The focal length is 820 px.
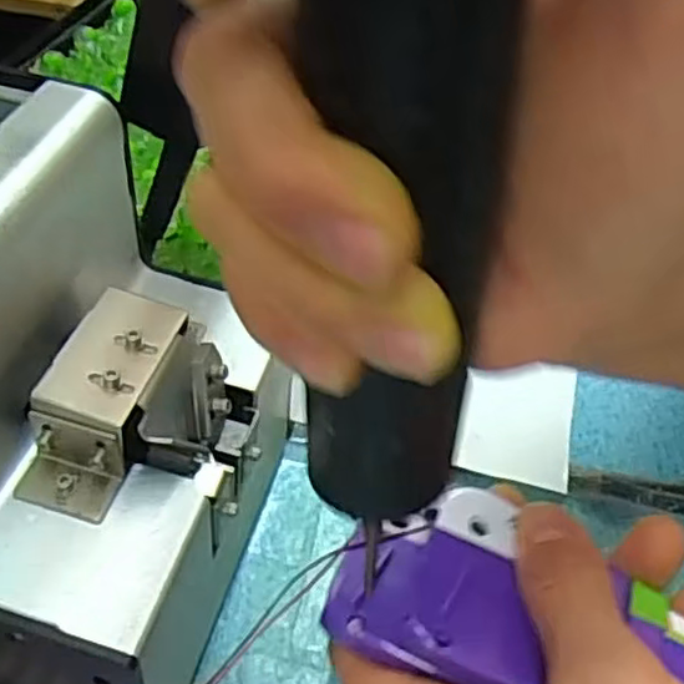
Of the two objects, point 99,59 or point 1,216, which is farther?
point 99,59

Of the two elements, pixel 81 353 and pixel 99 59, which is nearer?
pixel 81 353

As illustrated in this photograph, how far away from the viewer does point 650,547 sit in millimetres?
235

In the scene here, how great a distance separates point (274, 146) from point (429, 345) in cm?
4.0

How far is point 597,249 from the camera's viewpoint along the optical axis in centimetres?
14.2

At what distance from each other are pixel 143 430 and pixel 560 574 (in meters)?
0.109

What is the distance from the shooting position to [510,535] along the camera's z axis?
232 millimetres

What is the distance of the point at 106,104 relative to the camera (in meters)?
0.229

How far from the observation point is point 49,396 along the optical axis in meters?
0.207

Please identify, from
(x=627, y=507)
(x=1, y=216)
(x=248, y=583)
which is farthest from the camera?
(x=627, y=507)

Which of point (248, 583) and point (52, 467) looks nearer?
point (52, 467)

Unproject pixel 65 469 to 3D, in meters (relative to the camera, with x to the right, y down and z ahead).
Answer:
(-0.074, 0.034, 0.219)

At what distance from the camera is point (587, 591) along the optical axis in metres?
0.197

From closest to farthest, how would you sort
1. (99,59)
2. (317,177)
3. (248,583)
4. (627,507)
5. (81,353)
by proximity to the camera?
(317,177), (81,353), (248,583), (627,507), (99,59)

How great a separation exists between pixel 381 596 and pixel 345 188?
135 millimetres

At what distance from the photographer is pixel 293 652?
0.273 metres

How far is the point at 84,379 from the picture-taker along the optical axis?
212mm

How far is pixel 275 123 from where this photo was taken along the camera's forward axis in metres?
0.121

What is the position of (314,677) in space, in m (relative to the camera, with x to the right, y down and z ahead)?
(-0.009, 0.108, 0.269)

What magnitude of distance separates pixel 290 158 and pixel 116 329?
121mm

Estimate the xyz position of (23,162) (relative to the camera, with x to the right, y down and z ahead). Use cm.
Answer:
(-8.2, -4.6, 20.6)

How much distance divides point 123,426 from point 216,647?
10.6 centimetres

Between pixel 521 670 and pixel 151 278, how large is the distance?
0.165m
